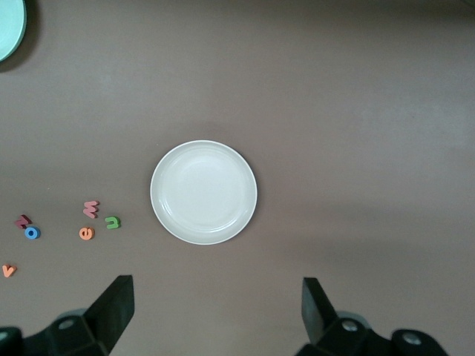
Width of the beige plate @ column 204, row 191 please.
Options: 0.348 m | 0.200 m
0.200 m

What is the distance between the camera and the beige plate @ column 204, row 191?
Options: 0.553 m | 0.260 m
0.553 m

